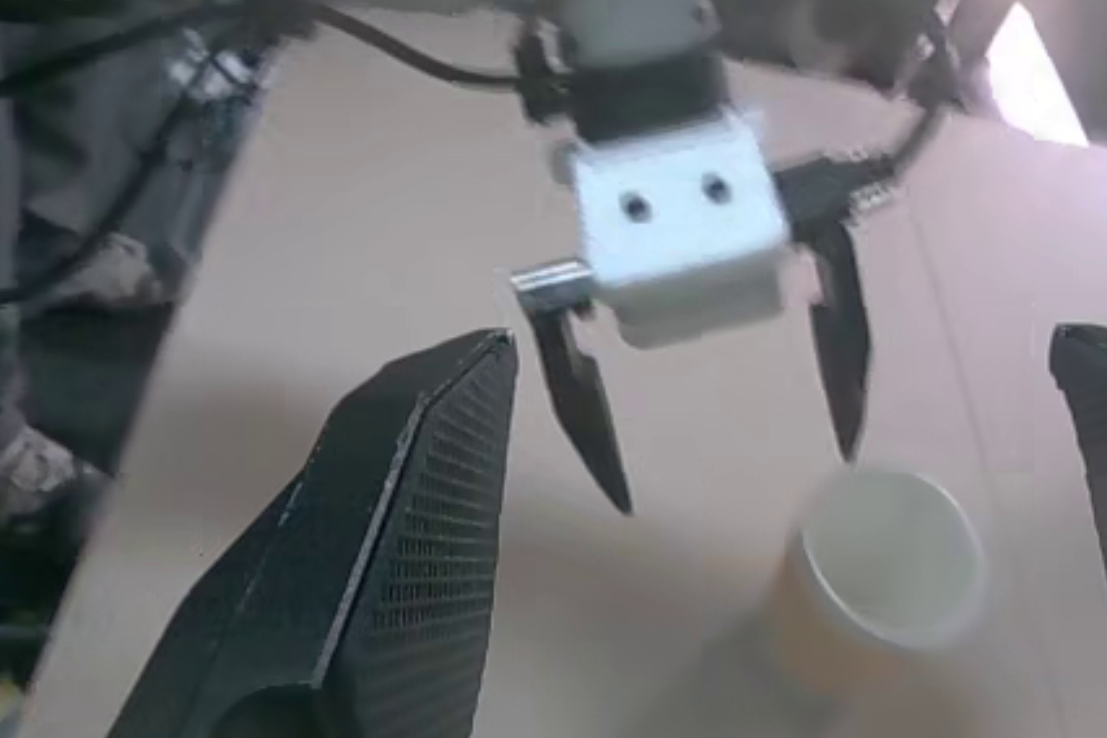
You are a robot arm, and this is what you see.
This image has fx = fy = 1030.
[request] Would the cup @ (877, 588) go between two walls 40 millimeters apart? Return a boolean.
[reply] false
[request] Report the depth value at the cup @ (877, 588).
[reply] 16.9 inches
